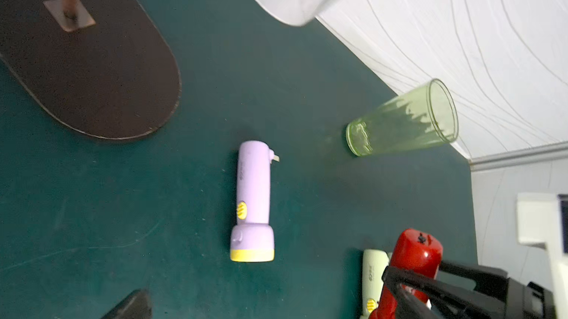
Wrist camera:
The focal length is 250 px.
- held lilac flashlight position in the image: Not found
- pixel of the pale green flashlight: (374, 274)
